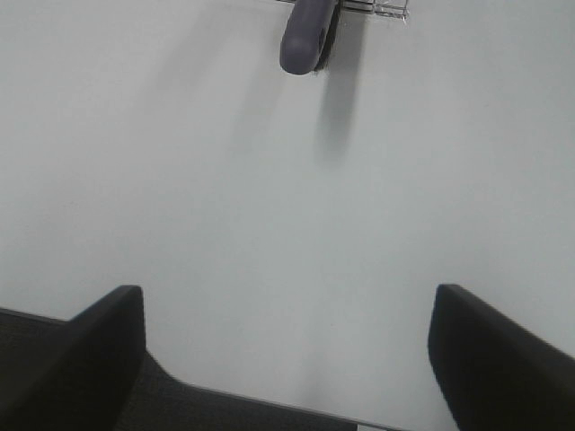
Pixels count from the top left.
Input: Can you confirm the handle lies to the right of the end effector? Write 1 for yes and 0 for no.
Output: 1
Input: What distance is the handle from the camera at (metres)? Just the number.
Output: 0.313
